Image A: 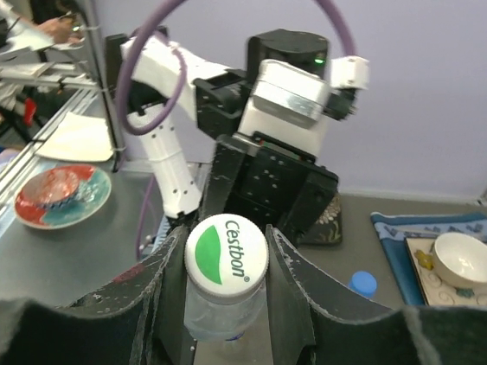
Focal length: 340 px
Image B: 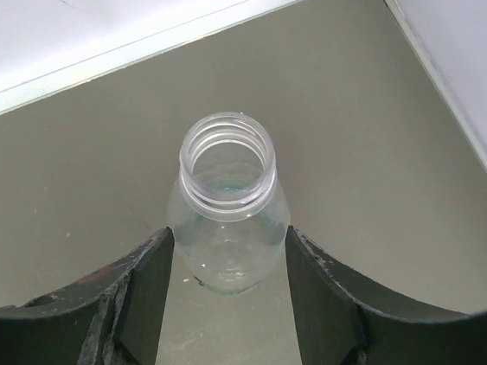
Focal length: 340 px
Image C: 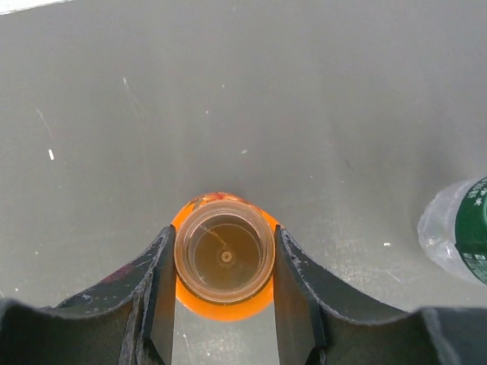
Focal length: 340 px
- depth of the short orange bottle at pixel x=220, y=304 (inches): 5
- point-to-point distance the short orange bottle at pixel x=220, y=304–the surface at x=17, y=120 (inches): 9
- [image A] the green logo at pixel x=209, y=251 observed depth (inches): 5
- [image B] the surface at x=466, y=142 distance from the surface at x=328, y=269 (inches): 13
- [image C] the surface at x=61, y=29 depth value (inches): 10
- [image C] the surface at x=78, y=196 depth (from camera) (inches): 10
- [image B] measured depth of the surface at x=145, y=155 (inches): 13
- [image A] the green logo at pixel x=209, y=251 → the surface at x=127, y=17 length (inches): 29
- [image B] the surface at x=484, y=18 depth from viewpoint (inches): 13
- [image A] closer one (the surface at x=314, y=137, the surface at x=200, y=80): surface at x=314, y=137
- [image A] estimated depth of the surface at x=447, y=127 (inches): 32
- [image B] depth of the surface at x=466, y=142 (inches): 14
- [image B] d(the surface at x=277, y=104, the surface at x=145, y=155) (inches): 6
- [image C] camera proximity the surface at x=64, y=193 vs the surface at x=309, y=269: surface at x=309, y=269
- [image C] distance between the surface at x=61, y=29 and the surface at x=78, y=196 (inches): 5
